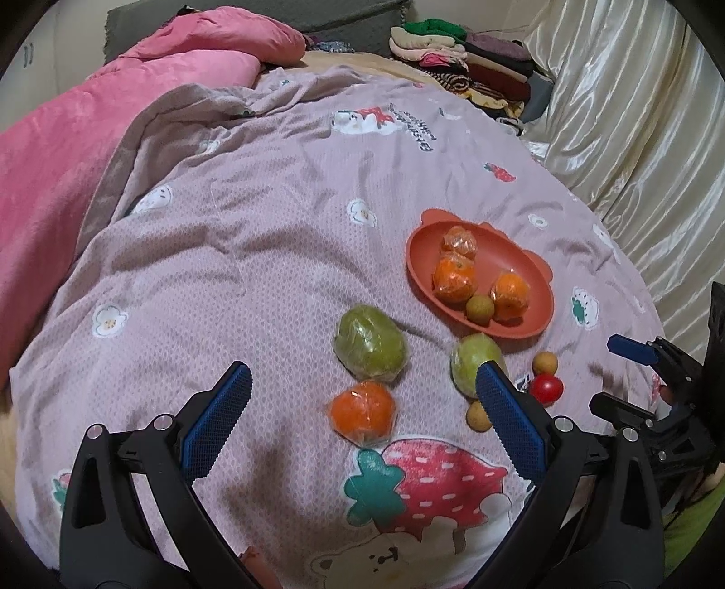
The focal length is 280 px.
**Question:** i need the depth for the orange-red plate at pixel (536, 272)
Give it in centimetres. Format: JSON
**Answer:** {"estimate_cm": 25.5}

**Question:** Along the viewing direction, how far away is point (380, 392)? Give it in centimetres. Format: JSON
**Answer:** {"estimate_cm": 15.8}

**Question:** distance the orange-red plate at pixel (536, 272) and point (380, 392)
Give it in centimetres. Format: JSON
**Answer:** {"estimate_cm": 21.4}

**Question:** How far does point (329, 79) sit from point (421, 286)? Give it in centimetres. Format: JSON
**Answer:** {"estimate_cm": 55.7}

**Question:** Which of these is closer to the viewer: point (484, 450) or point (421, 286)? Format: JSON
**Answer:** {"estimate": "point (484, 450)"}

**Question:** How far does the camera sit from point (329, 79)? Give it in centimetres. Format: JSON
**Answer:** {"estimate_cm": 49.4}

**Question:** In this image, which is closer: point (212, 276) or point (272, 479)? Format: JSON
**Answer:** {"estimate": "point (272, 479)"}

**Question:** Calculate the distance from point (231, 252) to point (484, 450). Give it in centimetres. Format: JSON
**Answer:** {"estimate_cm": 26.1}

